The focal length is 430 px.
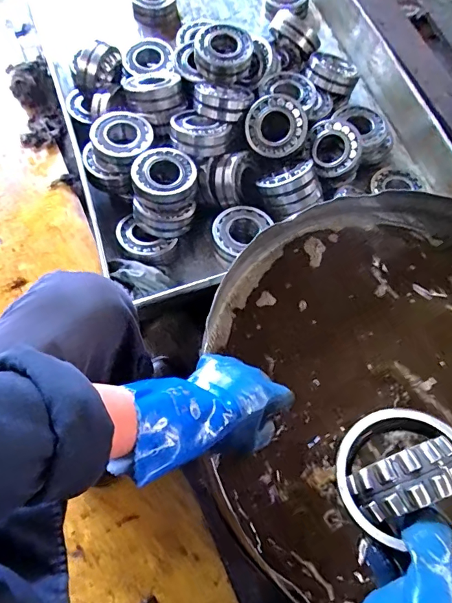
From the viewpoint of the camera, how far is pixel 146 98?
0.839 metres

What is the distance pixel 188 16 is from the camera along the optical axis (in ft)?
3.786

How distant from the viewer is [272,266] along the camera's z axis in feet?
2.084

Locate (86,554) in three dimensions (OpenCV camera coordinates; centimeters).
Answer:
(-23.9, 43.2, 74.0)

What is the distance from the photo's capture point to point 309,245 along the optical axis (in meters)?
0.644

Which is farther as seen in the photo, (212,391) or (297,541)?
(297,541)

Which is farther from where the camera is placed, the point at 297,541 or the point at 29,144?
the point at 29,144

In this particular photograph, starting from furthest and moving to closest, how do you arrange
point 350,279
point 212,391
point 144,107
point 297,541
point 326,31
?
point 326,31 > point 144,107 > point 350,279 > point 297,541 > point 212,391

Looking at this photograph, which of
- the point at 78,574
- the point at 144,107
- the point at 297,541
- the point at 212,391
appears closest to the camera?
the point at 212,391

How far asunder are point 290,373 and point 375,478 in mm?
233

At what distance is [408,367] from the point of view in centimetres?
58.6

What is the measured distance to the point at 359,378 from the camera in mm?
581

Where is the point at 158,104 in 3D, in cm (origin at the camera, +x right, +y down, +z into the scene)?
(-13.1, -38.2, 84.1)

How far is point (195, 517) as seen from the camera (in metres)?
0.749

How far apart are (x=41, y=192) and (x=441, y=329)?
0.899 m

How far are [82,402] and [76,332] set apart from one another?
12.3 centimetres

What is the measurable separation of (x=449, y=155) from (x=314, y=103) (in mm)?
293

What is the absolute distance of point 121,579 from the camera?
726 millimetres

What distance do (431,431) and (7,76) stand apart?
130.1 cm

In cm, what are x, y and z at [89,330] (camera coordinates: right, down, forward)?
(-12.9, 2.7, 40.9)

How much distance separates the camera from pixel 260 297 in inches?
24.43

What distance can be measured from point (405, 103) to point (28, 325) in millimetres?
959

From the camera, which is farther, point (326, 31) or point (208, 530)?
point (326, 31)
